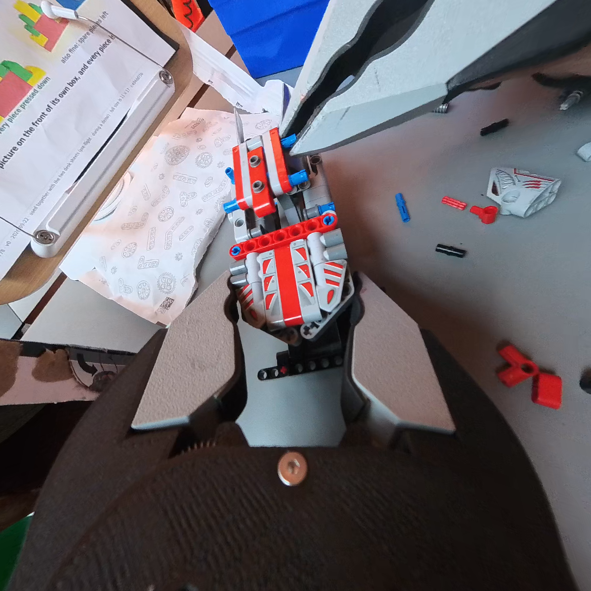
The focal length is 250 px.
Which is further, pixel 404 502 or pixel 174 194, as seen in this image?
pixel 174 194

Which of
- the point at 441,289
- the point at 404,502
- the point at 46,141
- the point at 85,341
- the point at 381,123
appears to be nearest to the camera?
the point at 404,502

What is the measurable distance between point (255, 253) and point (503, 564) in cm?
11.6

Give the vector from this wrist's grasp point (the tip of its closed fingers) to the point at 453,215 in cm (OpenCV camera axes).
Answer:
(10.7, -3.9, 1.6)

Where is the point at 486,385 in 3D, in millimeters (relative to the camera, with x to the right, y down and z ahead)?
(99, 46, 128)

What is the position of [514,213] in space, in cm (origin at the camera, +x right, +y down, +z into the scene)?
(13.2, -5.0, 14.9)

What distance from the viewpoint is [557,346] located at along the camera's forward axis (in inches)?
4.89

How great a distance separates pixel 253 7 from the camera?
261 millimetres

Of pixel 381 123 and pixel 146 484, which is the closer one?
pixel 146 484

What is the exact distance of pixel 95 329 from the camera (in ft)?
0.834

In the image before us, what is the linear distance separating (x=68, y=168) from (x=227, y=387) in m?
0.266

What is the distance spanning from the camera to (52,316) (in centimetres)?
28.8

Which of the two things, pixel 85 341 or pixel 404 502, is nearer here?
pixel 404 502

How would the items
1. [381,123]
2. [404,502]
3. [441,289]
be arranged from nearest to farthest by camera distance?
[404,502]
[381,123]
[441,289]

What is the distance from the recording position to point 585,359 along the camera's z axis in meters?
0.119

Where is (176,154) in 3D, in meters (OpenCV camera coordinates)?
(-0.133, -0.158, 0.278)

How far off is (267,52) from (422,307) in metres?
0.354

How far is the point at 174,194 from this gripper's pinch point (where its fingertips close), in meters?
0.193

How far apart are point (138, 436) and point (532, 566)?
80 millimetres

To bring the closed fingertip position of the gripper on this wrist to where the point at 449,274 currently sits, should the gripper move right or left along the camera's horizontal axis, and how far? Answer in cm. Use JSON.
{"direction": "right", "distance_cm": 9.7}

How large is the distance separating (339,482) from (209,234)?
0.231m

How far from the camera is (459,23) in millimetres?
81

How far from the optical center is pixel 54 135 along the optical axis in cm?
21.0

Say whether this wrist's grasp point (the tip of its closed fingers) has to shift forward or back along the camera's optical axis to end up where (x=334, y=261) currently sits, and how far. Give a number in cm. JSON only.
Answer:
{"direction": "back", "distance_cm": 4.2}

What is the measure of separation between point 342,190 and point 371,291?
0.437 feet

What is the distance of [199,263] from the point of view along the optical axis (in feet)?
0.782

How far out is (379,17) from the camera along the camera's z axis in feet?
0.302
